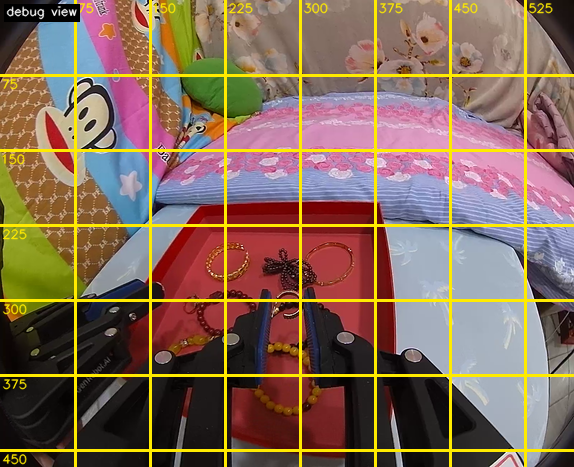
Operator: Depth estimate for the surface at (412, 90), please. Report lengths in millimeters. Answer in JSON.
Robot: {"value_mm": 699}
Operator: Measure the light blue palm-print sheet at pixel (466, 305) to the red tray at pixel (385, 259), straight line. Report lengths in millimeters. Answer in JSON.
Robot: {"value_mm": 110}
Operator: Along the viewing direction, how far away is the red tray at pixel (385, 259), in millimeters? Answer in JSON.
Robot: {"value_mm": 189}
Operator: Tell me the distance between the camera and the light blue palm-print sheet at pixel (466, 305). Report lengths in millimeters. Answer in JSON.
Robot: {"value_mm": 167}
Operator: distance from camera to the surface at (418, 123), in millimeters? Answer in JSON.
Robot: {"value_mm": 507}
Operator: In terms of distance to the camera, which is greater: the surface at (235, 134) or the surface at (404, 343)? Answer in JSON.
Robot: {"value": "surface at (235, 134)"}
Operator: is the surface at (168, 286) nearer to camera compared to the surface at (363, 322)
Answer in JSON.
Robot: {"value": false}
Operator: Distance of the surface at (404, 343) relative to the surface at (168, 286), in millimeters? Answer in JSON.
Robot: {"value_mm": 260}
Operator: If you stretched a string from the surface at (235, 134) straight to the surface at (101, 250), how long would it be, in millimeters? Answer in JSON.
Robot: {"value_mm": 483}
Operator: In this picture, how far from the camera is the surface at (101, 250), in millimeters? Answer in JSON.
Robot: {"value_mm": 300}
